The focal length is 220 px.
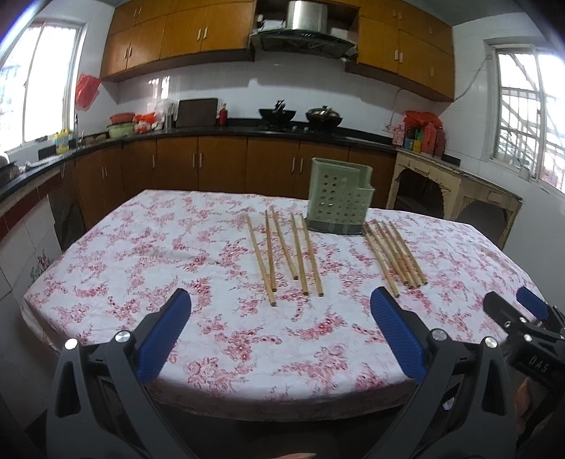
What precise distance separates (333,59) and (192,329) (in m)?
2.349

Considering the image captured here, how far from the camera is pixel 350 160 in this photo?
5.071ft

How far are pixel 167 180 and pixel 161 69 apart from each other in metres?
1.312

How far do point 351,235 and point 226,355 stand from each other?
0.356 m

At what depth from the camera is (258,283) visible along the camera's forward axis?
11.81 inches

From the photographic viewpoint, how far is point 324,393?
6.45 inches

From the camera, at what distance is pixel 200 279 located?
0.955 feet

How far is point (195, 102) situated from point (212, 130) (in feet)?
2.189

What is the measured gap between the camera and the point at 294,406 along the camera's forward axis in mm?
162

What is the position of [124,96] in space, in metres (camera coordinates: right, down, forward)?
(-1.829, -1.549, 1.644)

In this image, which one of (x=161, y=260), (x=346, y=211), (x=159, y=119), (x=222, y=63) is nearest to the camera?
(x=161, y=260)

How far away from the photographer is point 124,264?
285mm

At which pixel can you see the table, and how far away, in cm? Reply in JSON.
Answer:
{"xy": [117, 268], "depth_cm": 27.2}

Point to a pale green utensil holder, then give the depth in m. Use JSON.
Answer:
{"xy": [337, 198], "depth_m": 0.420}

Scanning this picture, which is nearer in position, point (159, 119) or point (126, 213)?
point (126, 213)

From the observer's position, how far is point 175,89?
1.694 m

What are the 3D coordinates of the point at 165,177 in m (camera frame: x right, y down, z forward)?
(-0.966, -0.436, 1.572)

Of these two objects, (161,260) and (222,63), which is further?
(222,63)

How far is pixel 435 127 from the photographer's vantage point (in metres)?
1.579
